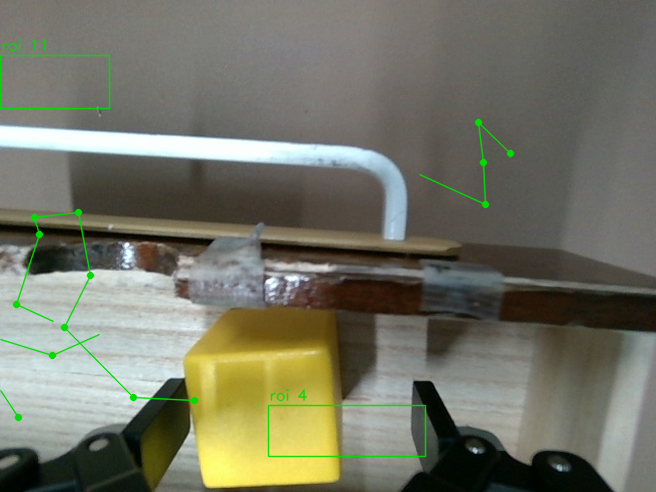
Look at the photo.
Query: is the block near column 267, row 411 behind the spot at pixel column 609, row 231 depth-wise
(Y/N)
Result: N
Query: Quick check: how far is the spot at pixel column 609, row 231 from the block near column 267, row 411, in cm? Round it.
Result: 27 centimetres
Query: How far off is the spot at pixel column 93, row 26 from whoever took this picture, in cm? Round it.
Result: 27 centimetres
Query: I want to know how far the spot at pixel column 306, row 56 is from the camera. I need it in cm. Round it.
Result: 27 centimetres
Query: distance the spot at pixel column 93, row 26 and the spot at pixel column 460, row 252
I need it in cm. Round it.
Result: 29 centimetres
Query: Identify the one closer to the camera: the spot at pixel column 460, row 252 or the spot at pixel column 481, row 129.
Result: the spot at pixel column 460, row 252
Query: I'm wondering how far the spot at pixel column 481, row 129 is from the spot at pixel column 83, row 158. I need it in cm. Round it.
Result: 29 centimetres
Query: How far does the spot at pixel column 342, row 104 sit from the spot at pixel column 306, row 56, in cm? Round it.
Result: 4 centimetres
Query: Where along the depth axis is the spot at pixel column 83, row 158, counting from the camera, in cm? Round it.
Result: 29 centimetres
